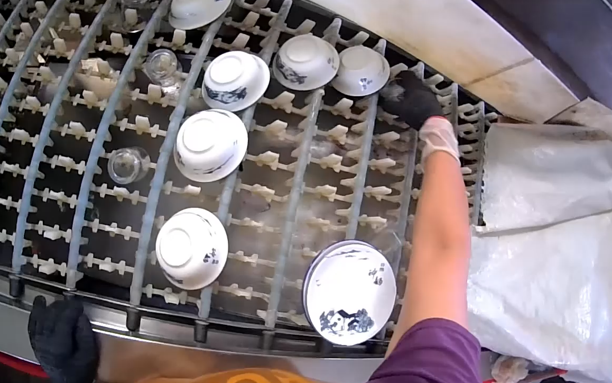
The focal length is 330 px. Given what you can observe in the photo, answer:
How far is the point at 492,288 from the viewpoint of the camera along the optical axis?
58.0 cm

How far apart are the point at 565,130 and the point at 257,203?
811mm

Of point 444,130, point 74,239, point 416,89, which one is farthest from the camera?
point 416,89

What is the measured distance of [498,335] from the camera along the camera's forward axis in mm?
470

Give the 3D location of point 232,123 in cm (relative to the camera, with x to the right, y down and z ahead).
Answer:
(-10.5, -9.9, 45.3)

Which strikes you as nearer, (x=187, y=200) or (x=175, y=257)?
(x=175, y=257)

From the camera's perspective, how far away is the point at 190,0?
0.46 meters

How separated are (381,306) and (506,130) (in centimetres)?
52.2

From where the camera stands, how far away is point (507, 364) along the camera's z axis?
57.9 cm

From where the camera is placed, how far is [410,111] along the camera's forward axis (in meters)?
0.51

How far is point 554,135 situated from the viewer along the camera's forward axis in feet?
2.05

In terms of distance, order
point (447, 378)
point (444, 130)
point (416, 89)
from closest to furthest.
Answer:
point (447, 378)
point (444, 130)
point (416, 89)

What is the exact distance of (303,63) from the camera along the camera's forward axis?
51.2 cm

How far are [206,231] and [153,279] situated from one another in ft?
0.41

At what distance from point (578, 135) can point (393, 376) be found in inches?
31.10

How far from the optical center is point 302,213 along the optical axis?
79.2 centimetres

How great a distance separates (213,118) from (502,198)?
0.62 m

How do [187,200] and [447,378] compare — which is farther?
[187,200]

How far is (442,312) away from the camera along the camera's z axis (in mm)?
289

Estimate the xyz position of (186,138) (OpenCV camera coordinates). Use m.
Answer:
(-0.166, -0.078, 0.430)

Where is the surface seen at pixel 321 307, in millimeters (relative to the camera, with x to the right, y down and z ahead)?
(23, 169, 455)

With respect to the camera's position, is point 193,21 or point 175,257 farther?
point 193,21

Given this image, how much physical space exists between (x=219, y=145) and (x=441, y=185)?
12.17 inches
